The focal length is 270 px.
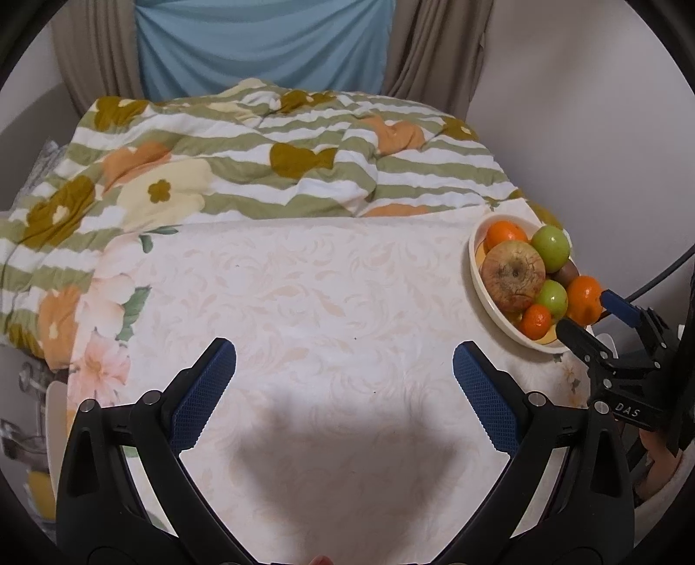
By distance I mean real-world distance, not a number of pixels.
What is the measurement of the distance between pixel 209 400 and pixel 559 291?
1.034ft

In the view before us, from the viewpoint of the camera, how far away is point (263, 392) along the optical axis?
7.75 inches

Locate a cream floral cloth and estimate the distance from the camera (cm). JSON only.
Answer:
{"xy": [304, 304], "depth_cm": 24.8}

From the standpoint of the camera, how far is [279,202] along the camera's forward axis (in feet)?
1.890

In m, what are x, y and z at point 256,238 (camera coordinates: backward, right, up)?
(-0.285, -0.099, 0.032)

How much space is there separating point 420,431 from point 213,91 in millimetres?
1589

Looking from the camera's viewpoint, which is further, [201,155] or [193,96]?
[193,96]

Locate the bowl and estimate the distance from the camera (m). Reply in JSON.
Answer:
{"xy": [482, 278], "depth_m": 0.245}

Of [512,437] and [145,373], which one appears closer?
[512,437]

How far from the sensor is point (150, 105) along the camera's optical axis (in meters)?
0.597

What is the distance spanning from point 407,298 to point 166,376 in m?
0.246

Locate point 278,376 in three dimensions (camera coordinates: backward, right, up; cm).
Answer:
(-20.6, -5.6, -9.2)

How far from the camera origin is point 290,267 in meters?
0.269

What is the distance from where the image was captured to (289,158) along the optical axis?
0.621 metres

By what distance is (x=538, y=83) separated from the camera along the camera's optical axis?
0.627 meters

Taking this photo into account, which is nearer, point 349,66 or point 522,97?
point 522,97

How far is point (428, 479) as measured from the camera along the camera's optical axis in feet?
0.535

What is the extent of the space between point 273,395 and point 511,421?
0.185m

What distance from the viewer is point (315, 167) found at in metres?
0.610
